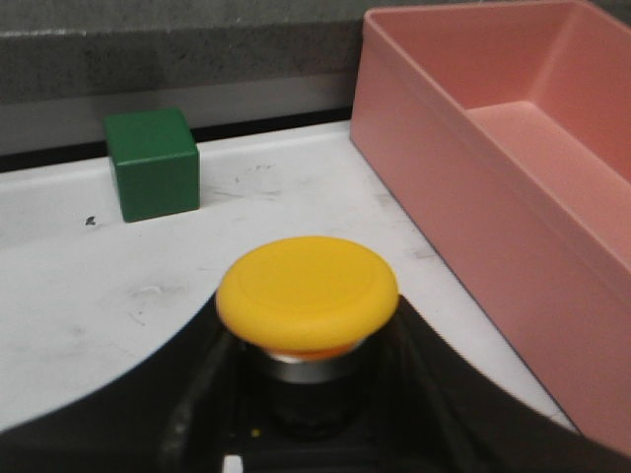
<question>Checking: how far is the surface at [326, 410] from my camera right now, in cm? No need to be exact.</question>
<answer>10</answer>
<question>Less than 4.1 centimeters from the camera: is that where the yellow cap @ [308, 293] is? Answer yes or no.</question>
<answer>no</answer>
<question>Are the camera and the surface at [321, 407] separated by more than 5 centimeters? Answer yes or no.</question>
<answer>yes</answer>
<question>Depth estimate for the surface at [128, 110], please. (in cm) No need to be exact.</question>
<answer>33</answer>
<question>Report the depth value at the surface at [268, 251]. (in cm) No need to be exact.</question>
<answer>11</answer>
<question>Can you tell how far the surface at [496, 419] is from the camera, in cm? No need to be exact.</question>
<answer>7</answer>
